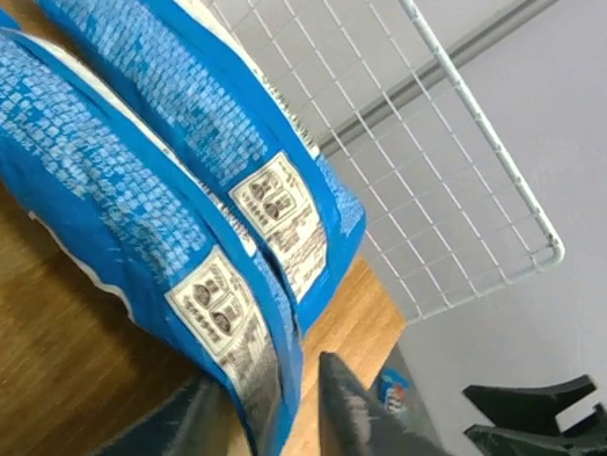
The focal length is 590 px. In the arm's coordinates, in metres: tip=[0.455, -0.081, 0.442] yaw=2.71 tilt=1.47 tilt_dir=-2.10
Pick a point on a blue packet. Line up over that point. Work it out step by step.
Blue packet: pixel (98, 181)
Where the gripper would land: (270, 357)
Offset right in the picture ≈ -0.056 m
Offset up in the picture ≈ 0.018 m
Picture right, in the arm's axes = (cos(yaw), sin(yaw)) = (cos(2.71), sin(2.71)) = (-0.908, 0.418)
Picture up, in the arm's axes = (-sin(yaw), cos(yaw)) = (-0.418, -0.908)
Move = offset right × picture right + offset up × picture up = -0.056 × (-0.908, 0.418) + 0.018 × (-0.418, -0.908) = (0.043, -0.040) m
New position = tip + move = (0.455, -0.081) + (0.043, -0.040) = (0.498, -0.121) m
Length of the move = √(0.043² + (-0.040)²) = 0.059 m
Lined up before moving (within 0.02 m)? 0.059 ≥ 0.02, so no
